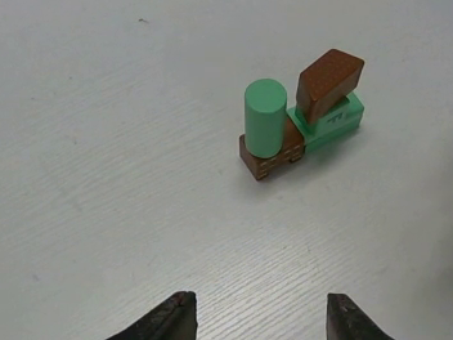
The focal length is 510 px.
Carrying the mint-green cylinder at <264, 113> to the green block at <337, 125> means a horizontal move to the right in the frame.
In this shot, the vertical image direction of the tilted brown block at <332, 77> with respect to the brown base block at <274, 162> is up.
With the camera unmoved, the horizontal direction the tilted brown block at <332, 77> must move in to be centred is left.
